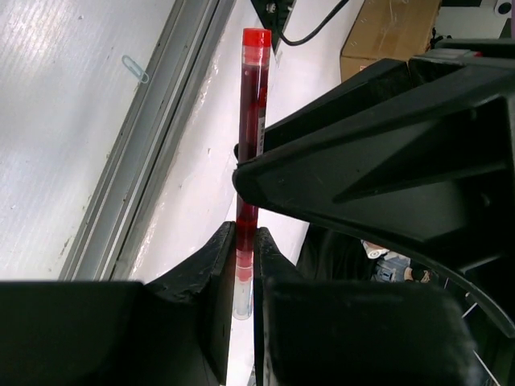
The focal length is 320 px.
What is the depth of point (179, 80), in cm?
29.4
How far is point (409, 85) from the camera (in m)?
0.128
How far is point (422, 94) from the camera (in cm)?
9.1
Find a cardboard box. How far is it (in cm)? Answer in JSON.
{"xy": [392, 28], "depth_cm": 67.7}
